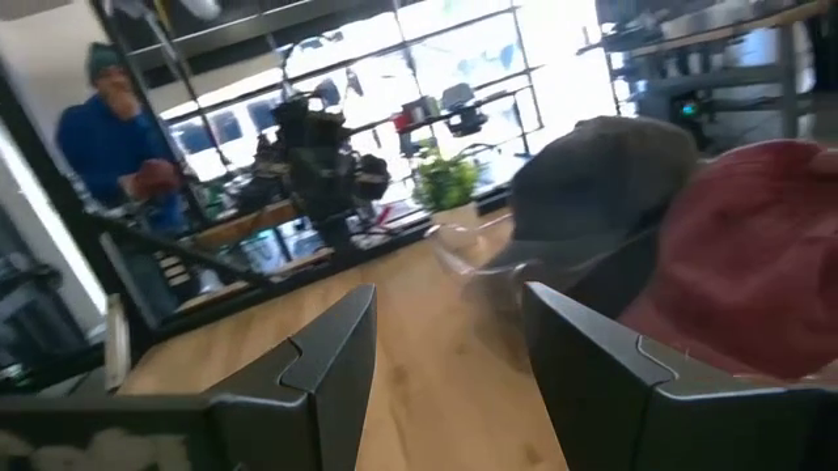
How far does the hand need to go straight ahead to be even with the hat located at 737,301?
12.1 cm
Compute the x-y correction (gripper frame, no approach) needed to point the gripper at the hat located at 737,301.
Right 17.5 cm / down 6.6 cm
